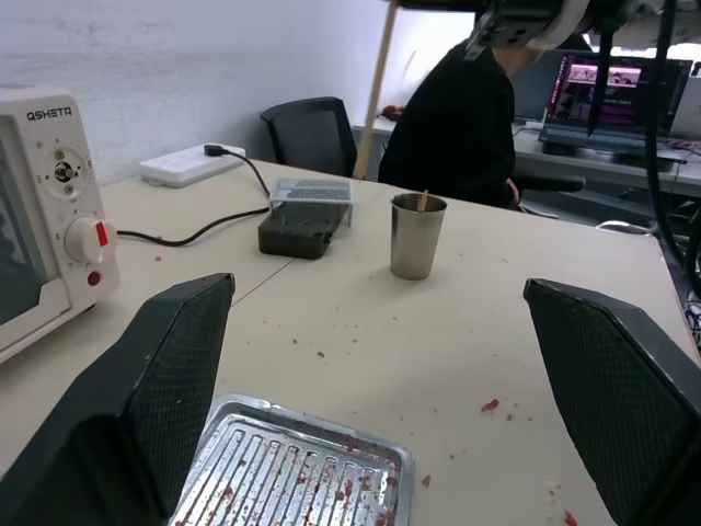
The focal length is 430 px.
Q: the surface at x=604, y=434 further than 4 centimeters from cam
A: yes
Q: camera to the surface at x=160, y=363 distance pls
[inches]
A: 2.6
